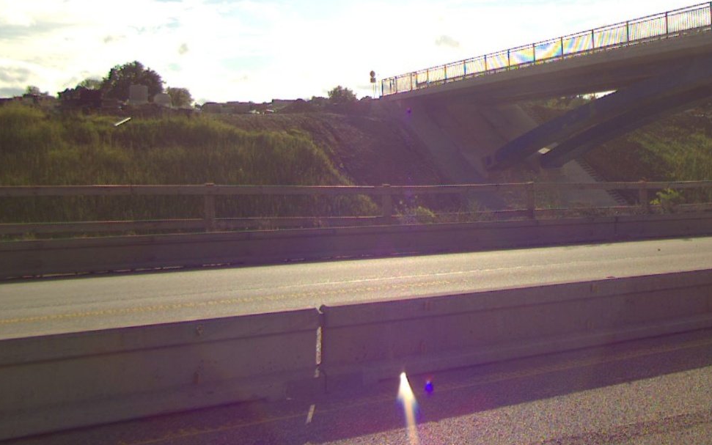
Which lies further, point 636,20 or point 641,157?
point 641,157

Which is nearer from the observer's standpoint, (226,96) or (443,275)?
(443,275)

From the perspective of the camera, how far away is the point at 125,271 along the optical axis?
10.4 meters

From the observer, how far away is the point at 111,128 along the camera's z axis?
45.3 metres

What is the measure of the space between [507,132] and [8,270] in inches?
1988

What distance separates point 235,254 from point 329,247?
1641 mm

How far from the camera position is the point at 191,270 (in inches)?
410

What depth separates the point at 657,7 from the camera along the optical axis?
32.7 m

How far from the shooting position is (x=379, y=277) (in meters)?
8.80

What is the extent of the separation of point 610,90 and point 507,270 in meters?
33.5

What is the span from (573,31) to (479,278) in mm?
33239

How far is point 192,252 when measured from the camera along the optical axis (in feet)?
37.5

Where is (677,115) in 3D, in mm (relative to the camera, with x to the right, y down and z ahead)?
(32500, -10259, 69959)

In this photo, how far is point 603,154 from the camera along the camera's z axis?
2303 inches

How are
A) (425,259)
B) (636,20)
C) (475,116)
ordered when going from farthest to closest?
1. (475,116)
2. (636,20)
3. (425,259)

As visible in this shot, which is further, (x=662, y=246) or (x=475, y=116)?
(x=475, y=116)

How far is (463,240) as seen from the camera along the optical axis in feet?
44.6

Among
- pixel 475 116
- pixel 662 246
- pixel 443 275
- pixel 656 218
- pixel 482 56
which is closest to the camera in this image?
pixel 443 275

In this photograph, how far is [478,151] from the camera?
51.6m

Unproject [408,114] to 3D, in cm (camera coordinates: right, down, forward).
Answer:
(417, -812, 5609)

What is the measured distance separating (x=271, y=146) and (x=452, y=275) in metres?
39.2

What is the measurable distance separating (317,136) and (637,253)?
41.0 m

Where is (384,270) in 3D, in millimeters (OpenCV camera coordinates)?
(392, 598, 9678)
